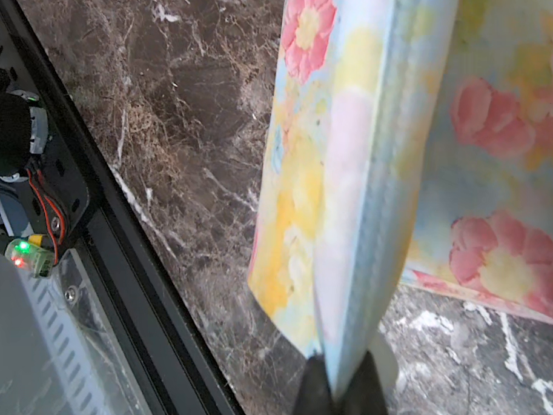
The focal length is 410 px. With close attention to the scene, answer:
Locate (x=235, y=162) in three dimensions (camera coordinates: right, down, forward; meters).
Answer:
(-0.023, -0.027, 0.254)

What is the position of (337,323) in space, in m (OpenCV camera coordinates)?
(0.013, 0.022, 0.087)

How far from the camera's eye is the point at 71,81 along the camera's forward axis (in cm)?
35.6

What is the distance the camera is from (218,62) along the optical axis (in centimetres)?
26.1

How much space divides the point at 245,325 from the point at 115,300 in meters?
0.116

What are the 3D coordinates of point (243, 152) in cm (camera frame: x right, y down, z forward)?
(-1.8, -3.2, 25.0)

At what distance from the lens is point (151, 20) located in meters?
0.298

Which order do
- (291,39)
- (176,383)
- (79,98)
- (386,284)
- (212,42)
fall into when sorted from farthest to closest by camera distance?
(79,98), (176,383), (212,42), (291,39), (386,284)

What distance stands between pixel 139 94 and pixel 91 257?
120 mm

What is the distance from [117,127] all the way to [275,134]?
0.177 meters

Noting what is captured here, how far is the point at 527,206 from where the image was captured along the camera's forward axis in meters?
0.147

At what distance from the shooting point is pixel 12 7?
411mm

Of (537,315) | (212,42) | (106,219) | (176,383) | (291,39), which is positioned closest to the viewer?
(537,315)

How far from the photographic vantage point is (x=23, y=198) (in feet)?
1.230

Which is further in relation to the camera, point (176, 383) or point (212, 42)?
point (176, 383)

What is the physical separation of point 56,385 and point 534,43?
1.252 feet

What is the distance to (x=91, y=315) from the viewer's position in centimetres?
32.8

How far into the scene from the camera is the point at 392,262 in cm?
8.5

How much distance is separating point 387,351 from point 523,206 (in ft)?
0.302

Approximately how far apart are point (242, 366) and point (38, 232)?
20.3 cm

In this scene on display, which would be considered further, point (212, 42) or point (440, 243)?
point (212, 42)

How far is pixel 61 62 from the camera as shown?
365 millimetres

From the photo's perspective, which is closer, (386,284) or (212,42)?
(386,284)
